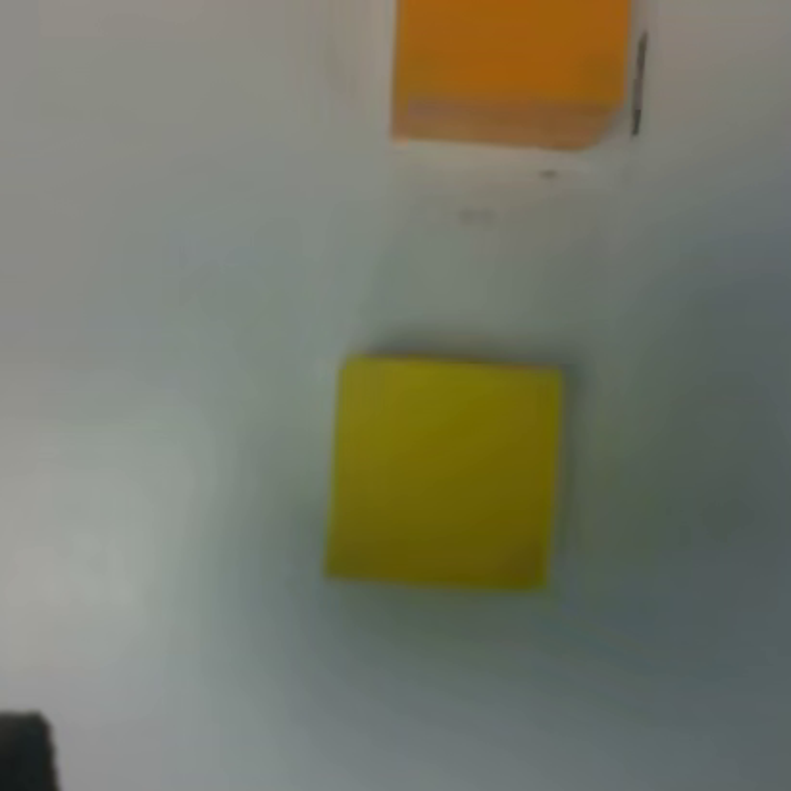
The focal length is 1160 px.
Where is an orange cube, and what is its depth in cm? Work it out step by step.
Pixel: (514, 66)
Opposite edges: (393, 75), (628, 75)
Size in pixels = 628 - 393 = 235 px
Real size ≈ 3.9 cm
Distance = focal length × real size / size in pixels = 1160 × 3.9 / 235 = 19.3 cm
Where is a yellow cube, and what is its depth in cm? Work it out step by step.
Pixel: (447, 472)
Opposite edges: (332, 463), (560, 481)
Size in pixels = √((560 - 332)² + (481 - 463)²) = 229 px
Real size ≈ 4.0 cm
Distance = focal length × real size / size in pixels = 1160 × 4.0 / 229 = 20.3 cm
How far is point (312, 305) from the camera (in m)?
0.23
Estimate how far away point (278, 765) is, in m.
0.23
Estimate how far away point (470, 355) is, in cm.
23.6
